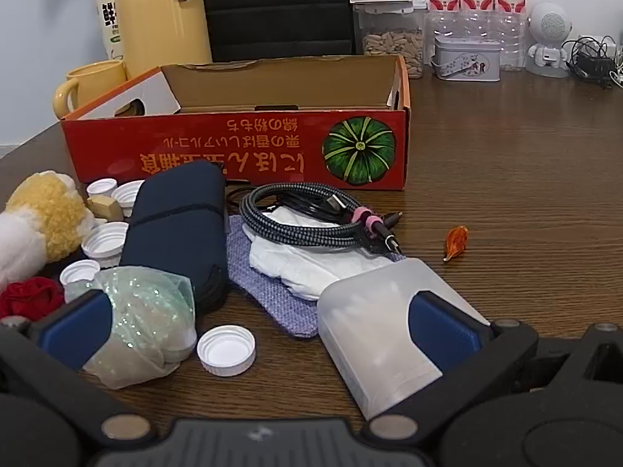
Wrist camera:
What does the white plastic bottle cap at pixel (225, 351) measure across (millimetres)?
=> About 30 mm across.
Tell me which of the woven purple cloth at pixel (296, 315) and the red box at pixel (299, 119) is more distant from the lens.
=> The farther one is the red box.
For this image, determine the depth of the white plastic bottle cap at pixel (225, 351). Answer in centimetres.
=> It's 22.2 cm away.
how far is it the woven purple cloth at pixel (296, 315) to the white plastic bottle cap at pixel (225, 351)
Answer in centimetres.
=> That's roughly 4.2 cm.
